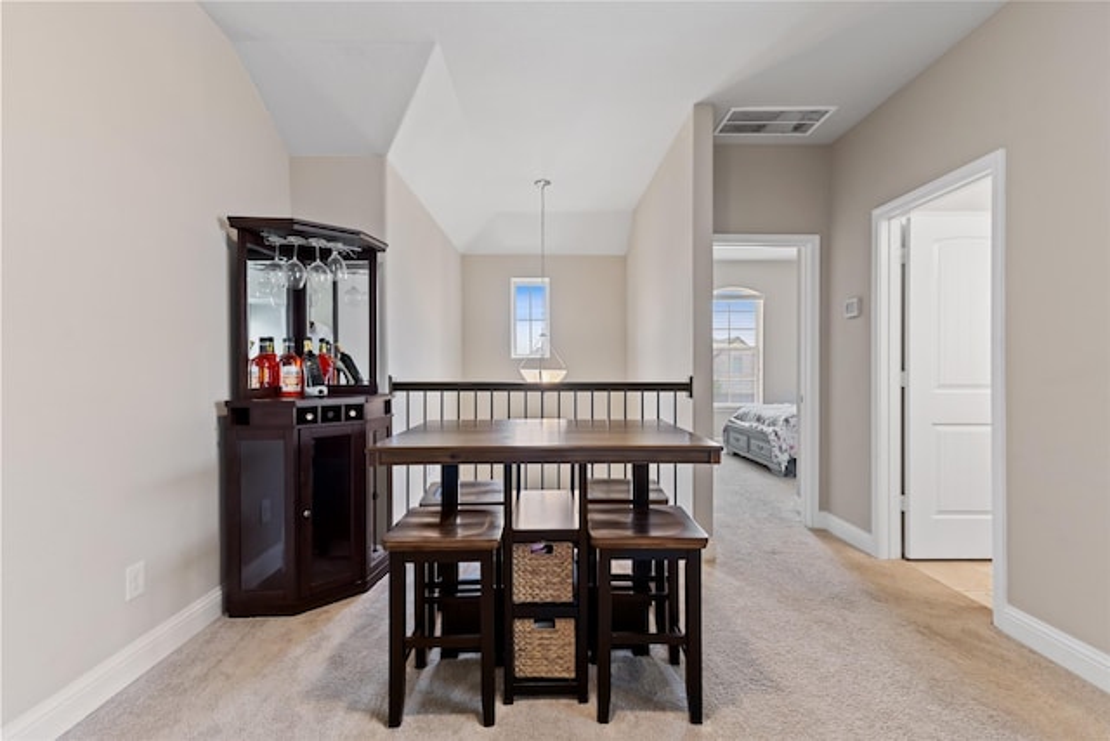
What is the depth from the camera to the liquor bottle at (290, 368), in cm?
280.3
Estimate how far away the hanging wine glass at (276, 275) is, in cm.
282.2
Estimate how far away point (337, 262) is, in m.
3.016
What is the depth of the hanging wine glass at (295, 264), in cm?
284.4
